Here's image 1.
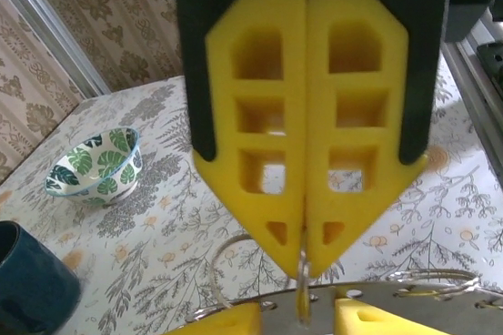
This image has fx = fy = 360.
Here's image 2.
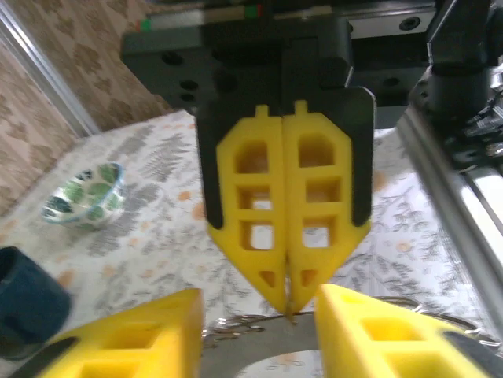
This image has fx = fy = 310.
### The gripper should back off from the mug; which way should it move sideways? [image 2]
right

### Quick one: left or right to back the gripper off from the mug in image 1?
right

